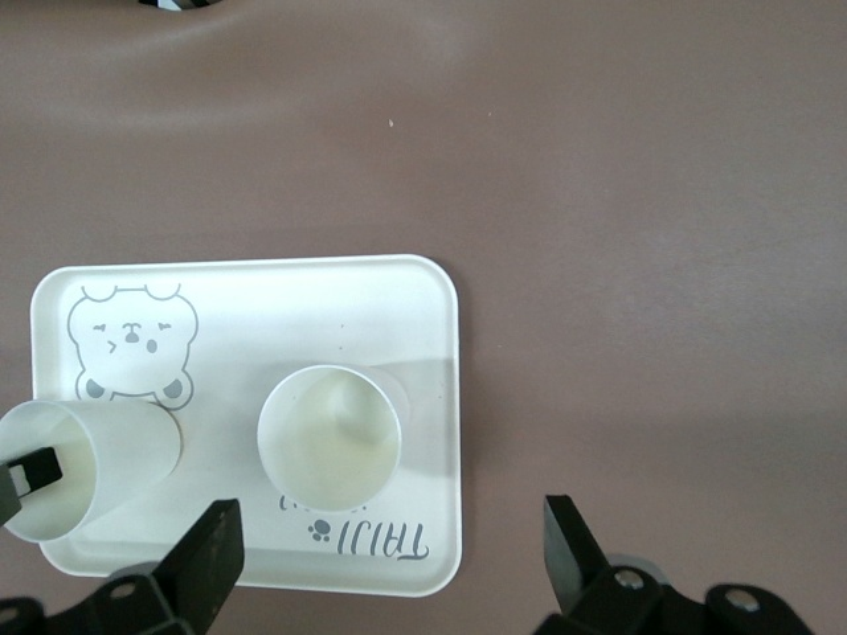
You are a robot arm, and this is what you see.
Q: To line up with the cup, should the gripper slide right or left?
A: left
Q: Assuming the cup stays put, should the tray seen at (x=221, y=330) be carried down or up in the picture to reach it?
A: down
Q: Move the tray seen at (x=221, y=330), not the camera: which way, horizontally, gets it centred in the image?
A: right
